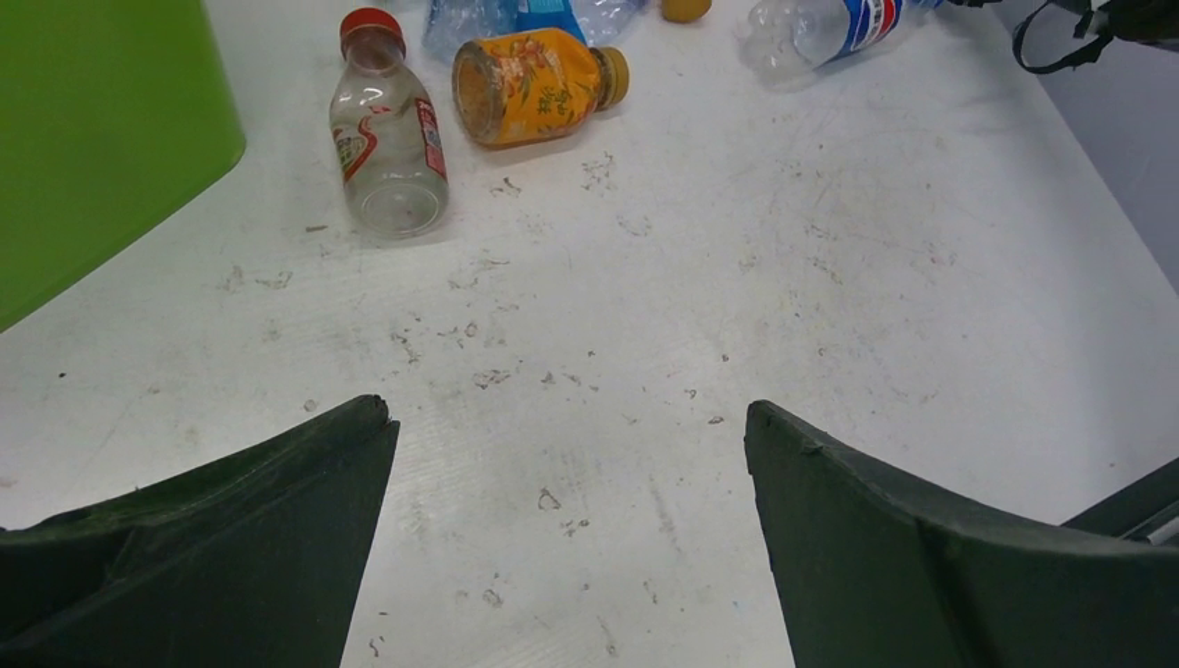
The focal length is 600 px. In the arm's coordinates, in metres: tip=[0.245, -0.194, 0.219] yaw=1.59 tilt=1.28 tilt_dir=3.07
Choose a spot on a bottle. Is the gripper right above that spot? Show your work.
Bottle: pixel (387, 138)
Going straight down, the gripper lands at: (476, 505)
Offset right in the picture ≈ -0.070 m
Offset up in the picture ≈ 0.189 m
Picture right, in the arm's axes = (cos(yaw), sin(yaw)) = (cos(1.59), sin(1.59)) = (-0.019, 1.000)
Picture up, in the arm's axes = (-sin(yaw), cos(yaw)) = (-1.000, -0.019)
Move = offset right · picture right + offset up · picture up = -0.070 · (-0.019, 1.000) + 0.189 · (-1.000, -0.019) = (-0.188, -0.074) m
Target = tip + move = (0.245, -0.194) + (-0.188, -0.074) = (0.057, -0.268) m
Distance to move = √((-0.188)² + (-0.074)²) = 0.202 m
Lined up (within 0.02 m)? 0.202 ≥ 0.02, so no
